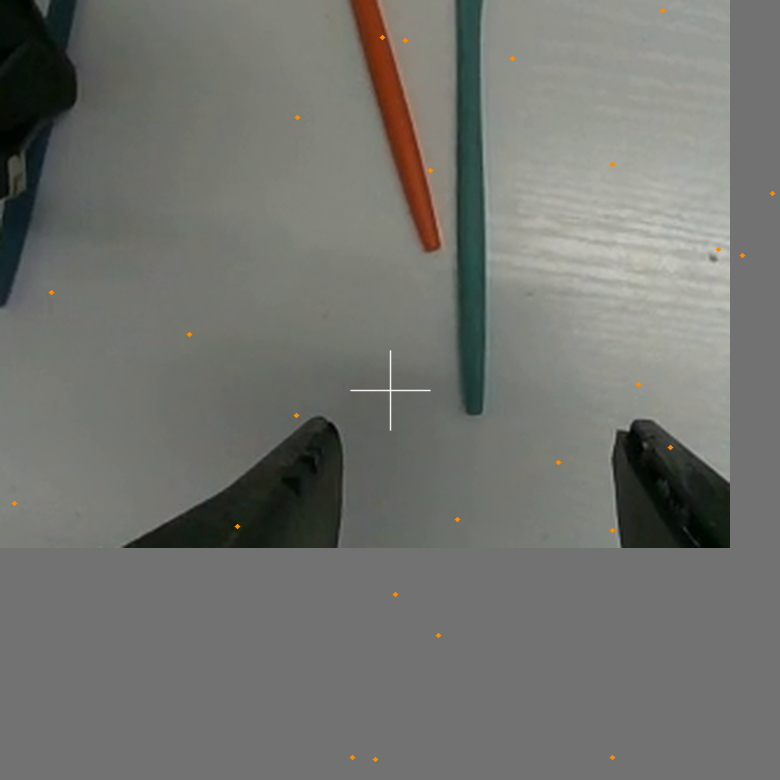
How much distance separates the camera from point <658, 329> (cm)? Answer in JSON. {"estimate_cm": 26}
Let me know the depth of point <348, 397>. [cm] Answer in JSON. {"estimate_cm": 28}
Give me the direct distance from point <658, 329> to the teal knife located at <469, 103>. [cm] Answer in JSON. {"estimate_cm": 9}
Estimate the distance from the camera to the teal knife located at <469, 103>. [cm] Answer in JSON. {"estimate_cm": 27}
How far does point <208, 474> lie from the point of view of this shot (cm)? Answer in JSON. {"estimate_cm": 28}
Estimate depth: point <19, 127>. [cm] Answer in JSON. {"estimate_cm": 26}
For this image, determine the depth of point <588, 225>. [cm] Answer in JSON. {"estimate_cm": 27}
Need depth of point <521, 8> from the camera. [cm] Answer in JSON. {"estimate_cm": 27}
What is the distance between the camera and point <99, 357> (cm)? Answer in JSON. {"estimate_cm": 29}
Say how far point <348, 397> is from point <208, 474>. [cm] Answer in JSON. {"estimate_cm": 5}
